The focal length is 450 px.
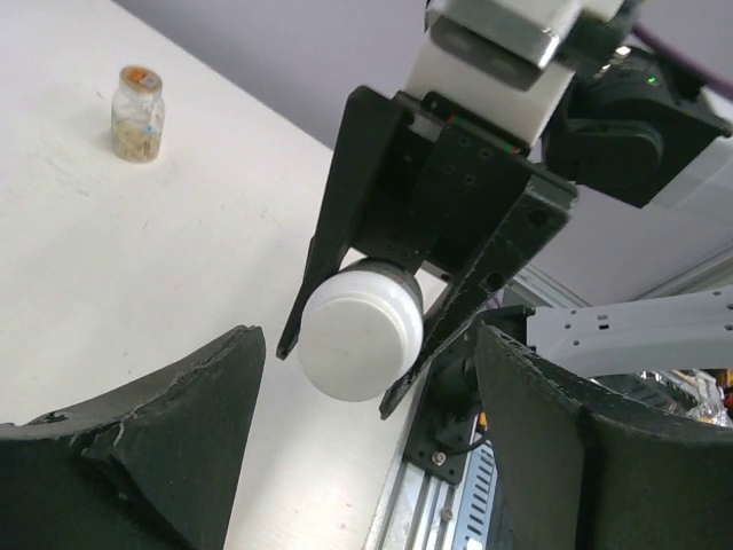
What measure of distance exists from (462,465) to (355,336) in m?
0.389

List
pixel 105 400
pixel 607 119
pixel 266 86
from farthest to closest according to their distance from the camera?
1. pixel 266 86
2. pixel 607 119
3. pixel 105 400

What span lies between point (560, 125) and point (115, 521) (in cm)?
23.9

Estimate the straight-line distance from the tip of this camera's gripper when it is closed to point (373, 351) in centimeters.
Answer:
1.5

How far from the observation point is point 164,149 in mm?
530

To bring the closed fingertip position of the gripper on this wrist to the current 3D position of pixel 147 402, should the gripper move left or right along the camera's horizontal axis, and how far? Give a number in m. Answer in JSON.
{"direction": "left", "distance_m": 0.040}

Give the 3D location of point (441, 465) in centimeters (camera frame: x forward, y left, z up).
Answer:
(47.5, -7.9, -19.8)

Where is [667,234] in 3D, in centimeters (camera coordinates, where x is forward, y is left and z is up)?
(63.6, -42.9, 6.5)

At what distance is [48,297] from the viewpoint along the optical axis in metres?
0.392

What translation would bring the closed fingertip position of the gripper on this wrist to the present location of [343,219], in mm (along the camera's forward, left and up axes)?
(47, 11, 44)

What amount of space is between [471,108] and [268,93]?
1.921ft

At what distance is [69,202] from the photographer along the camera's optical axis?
444 mm

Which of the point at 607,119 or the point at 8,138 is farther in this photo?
the point at 8,138

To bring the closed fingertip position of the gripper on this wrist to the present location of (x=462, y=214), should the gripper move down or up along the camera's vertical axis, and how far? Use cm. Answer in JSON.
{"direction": "up", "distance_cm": 4.8}

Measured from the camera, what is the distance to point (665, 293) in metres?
0.680

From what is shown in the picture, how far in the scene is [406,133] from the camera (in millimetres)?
195

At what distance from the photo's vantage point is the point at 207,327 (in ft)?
1.455

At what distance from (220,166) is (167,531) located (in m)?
0.530

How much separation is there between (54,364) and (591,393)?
41.5 cm

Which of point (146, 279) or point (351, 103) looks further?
point (146, 279)

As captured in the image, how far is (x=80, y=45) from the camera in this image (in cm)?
55.5

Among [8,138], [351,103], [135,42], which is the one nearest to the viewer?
[351,103]

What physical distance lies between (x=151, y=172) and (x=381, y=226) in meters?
0.390

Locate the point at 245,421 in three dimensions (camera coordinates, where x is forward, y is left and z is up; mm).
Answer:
(132, 36, -42)

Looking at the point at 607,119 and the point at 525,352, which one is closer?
the point at 525,352

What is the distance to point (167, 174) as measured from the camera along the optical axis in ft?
1.688

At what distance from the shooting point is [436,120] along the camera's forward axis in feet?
0.617
